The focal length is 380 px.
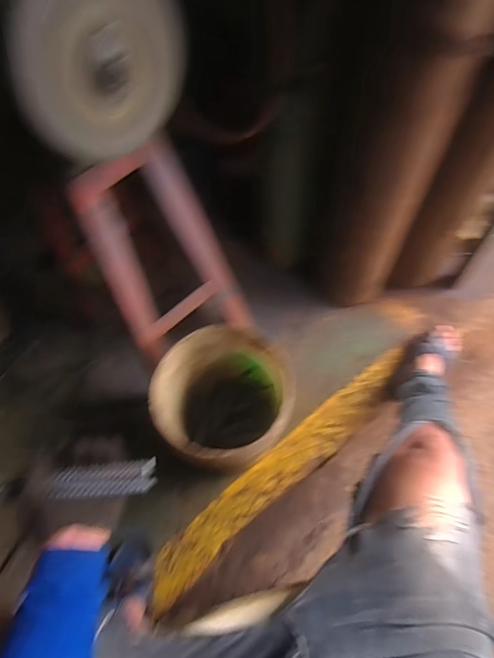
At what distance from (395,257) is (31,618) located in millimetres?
1138

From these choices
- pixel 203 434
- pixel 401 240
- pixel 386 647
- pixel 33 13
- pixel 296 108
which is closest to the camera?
pixel 33 13

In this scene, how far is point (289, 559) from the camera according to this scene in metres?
0.991

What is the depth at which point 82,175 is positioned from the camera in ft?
1.902

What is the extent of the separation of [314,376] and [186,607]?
2.205 ft

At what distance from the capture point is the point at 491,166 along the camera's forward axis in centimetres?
92.1

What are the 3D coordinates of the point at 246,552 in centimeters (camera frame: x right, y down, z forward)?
(-0.3, 58.6, 99.3)

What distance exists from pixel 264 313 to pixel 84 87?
0.859 m

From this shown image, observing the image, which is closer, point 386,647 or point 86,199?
point 386,647

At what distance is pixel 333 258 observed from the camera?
117.5 centimetres

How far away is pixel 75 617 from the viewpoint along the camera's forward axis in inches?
15.20

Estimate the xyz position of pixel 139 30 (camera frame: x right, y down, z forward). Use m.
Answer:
(-0.131, -0.366, 0.464)

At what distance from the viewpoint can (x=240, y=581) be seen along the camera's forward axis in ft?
3.147

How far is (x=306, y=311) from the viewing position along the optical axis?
122.5 cm

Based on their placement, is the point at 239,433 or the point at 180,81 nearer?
the point at 180,81

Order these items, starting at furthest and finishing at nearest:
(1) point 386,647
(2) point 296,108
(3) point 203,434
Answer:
(3) point 203,434
(2) point 296,108
(1) point 386,647

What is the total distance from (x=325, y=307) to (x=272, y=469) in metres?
0.539

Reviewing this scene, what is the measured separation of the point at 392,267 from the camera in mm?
1183

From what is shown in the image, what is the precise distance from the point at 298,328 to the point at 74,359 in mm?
753

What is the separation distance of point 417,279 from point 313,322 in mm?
377

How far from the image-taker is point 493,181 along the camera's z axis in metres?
0.964

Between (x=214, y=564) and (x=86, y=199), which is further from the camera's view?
(x=214, y=564)

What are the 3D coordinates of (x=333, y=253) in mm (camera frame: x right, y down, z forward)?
(266, -233, 1166)
